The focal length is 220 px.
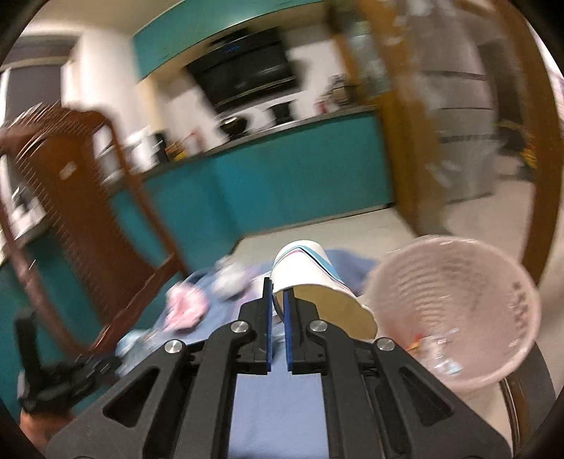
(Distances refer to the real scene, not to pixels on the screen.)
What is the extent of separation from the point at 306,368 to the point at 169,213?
114.6 centimetres

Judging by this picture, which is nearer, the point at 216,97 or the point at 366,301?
the point at 366,301

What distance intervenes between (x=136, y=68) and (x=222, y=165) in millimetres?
1432

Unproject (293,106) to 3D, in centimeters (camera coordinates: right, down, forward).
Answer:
(11.9, -101.6, 159.1)

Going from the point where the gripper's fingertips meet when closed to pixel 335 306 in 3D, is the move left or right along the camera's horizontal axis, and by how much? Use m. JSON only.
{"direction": "right", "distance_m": 0.032}

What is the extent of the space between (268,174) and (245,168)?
6.90 inches

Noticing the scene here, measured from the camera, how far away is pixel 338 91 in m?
1.52

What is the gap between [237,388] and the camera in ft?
0.78

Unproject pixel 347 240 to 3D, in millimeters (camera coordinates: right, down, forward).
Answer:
(440, 74, 1345)

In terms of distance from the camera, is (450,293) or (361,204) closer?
(450,293)

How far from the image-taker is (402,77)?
70.2cm

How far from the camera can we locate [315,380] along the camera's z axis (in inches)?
8.72

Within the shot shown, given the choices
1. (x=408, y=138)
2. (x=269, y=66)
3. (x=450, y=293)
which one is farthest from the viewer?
(x=269, y=66)

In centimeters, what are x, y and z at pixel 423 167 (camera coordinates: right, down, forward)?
(69.8, -29.8, 85.4)

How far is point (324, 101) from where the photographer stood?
65.38 inches

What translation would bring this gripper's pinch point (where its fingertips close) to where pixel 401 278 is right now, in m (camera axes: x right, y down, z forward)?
(0.213, 0.049, 0.200)

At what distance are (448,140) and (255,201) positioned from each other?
1.39 m

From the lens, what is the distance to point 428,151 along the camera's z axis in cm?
75.5

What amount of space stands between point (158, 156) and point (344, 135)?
1.30 meters

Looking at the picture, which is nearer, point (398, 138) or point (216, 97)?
point (398, 138)

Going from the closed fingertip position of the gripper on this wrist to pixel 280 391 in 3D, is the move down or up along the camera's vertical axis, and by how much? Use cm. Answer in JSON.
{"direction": "down", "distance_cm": 16.9}

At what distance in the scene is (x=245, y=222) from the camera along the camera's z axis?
177.3 cm

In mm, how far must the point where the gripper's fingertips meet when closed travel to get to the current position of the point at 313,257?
37

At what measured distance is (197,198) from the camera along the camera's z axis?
4.346ft

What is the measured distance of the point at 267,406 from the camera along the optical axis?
0.20 meters

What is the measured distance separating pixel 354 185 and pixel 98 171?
4.963ft

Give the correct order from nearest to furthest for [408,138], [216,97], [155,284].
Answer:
1. [155,284]
2. [408,138]
3. [216,97]
